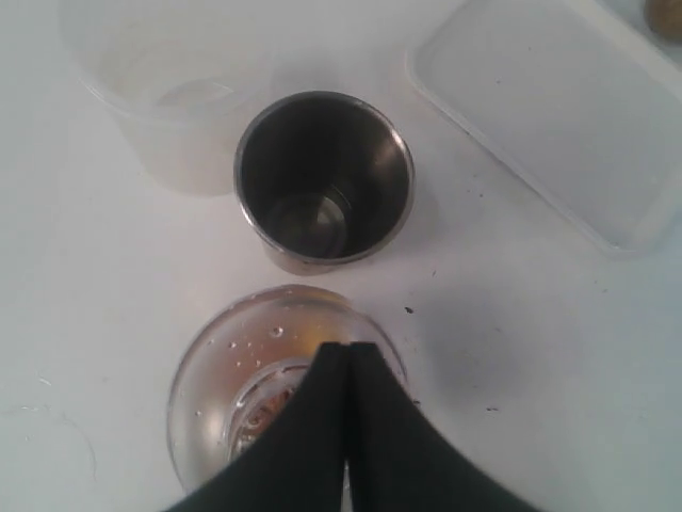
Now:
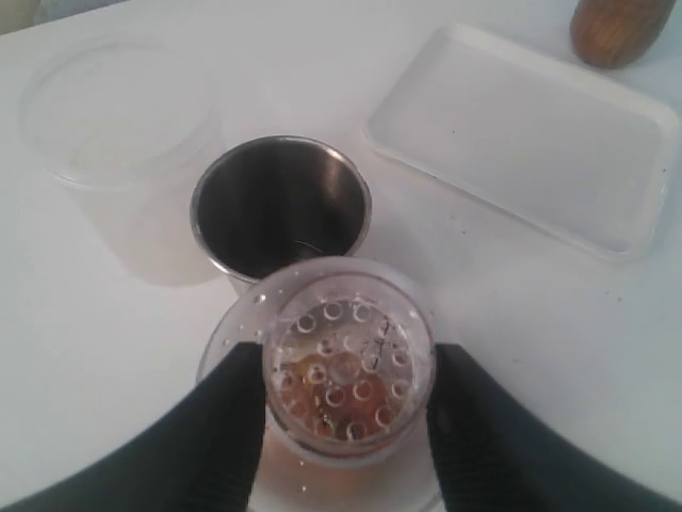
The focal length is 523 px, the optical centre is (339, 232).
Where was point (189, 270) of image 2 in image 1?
[210, 186]
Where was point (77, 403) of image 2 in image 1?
[89, 295]
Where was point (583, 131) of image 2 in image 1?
[625, 111]
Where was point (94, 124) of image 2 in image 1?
[144, 41]
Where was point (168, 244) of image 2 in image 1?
[198, 168]
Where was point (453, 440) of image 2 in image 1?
on the gripper
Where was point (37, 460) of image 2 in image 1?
[49, 341]
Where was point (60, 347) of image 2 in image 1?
[74, 235]
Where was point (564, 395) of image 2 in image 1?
[530, 370]
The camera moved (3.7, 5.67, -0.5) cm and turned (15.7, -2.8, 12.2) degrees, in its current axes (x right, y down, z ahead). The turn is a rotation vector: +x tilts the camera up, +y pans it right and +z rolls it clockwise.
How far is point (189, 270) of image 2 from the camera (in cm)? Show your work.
Same point in image 1: (210, 186)
Lens distortion: small
Without the rotation = (210, 186) rotated by (-15.7, 2.8, -12.2) degrees = (243, 355)
Shift in y = 355 - 270 = 85 px
Pixels from centre = 355 - 232 = 123 px
Depth = (focal length × move down - pixels from centre × move ahead) / shift = (523 × 5.67 - 123 × (-0.5)) / 85 = (2965.41 - (-61.5)) / 85 = 3026.91 / 85 = 35.6 cm
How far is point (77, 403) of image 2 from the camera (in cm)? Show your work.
Same point in image 1: (89, 295)
Lens distortion: small
Without the rotation = (89, 295) rotated by (-15.7, 2.8, -12.2) degrees = (135, 499)
Shift in y = 499 - 403 = 96 px
Pixels from centre = 499 - 232 = 267 px
Depth = (focal length × move down - pixels from centre × move ahead) / shift = (523 × 5.67 - 267 × (-0.5)) / 96 = (2965.41 - (-133.5)) / 96 = 3098.91 / 96 = 32.3 cm
